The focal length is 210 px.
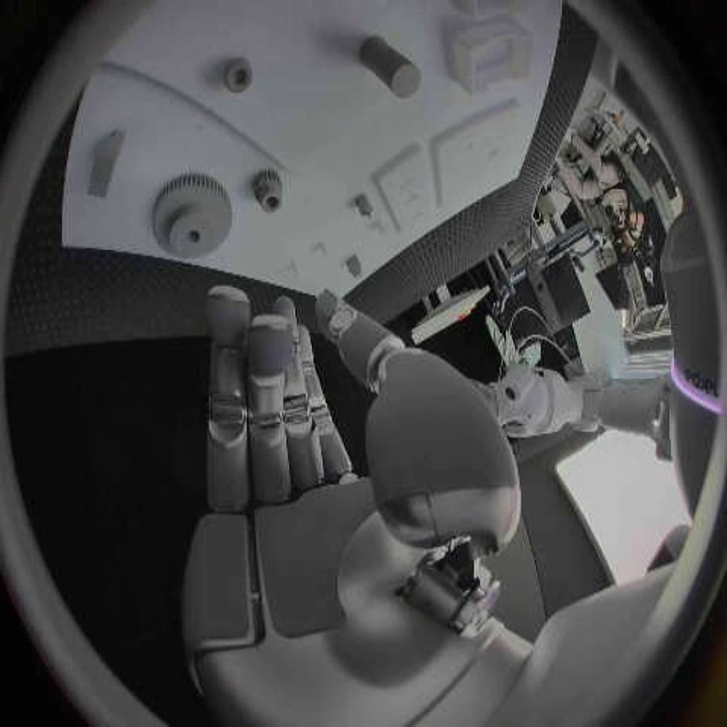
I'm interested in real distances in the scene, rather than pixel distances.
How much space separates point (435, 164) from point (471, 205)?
15.6 centimetres

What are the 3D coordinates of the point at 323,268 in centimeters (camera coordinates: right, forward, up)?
(-4.8, 27.1, 10.7)

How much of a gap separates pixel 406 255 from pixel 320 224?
0.702 ft

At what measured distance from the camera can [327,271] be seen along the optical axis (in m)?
0.28

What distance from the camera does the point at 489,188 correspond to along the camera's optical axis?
233 millimetres

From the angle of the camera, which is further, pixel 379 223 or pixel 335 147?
pixel 379 223

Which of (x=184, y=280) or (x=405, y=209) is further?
(x=405, y=209)

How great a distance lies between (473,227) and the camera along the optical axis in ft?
1.16

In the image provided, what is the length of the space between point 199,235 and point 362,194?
0.15 metres

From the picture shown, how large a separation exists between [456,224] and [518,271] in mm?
1038

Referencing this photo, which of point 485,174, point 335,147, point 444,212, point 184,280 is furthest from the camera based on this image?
point 444,212

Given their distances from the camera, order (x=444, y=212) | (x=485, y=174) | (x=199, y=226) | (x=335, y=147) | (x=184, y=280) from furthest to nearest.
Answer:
1. (x=444, y=212)
2. (x=485, y=174)
3. (x=184, y=280)
4. (x=335, y=147)
5. (x=199, y=226)

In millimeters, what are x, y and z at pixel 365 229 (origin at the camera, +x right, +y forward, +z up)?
(10, 235, 135)

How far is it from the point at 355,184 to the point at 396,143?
49 mm

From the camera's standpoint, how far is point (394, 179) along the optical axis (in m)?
0.17

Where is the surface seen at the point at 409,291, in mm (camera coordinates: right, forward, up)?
(153, 576, 172)

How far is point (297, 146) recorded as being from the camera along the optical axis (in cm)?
10.8

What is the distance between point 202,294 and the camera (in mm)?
187

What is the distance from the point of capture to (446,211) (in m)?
0.26

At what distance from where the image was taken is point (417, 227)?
0.28 metres

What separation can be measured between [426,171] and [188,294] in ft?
0.91

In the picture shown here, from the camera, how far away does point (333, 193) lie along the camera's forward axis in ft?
0.54

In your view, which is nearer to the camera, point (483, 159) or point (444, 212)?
point (483, 159)
